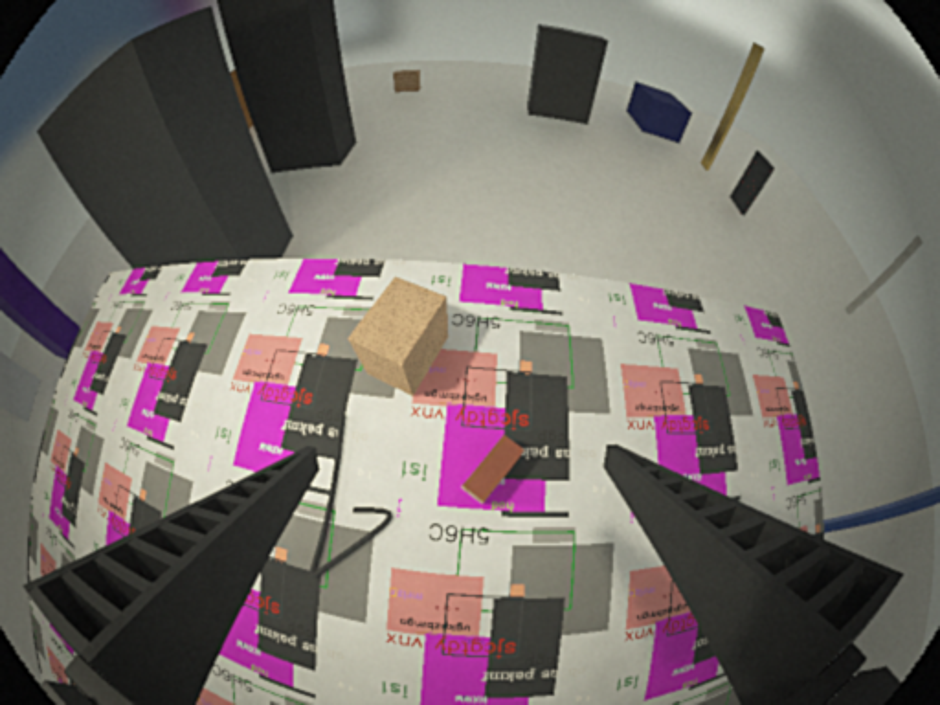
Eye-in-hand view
**Question:** If the end effector travels 8.6 cm straight along where it's pointed, does it stop short of the block seen at (492, 469)? Answer yes or no.
**Answer:** yes

**Question:** tool tip to the box seen at (402, 335), in tool frame
Use centimeters. Round it. Just the number. Use signs: + is right and down and forward.
**Answer:** (-5, -2, 21)

**Question:** Vertical misalignment, gripper frame, to the block seen at (492, 469): how much and which way in centimeters? Round it. Just the number. Positive means down.
**Answer:** 10

**Question:** For the next grasp on the block seen at (492, 469), shift left or shift right?
**Answer:** right

**Question:** Check whether pixel (595, 614) sits less than 13 cm away from the jaw tips. Answer yes or no.
**Answer:** no

**Question:** what's the in-plane offset to pixel (384, 658) from the tool tip's line
Use centimeters. Round it. Just the number. Use signs: + is right and down.
**Answer:** (-8, 28)

**Question:** How far is pixel (680, 601) from the fingertips, broken down into sideways, up-down and forward-back in centimeters? Round it. Just the number. Count right and down and forward as positive.
**Answer:** (25, 27, 9)

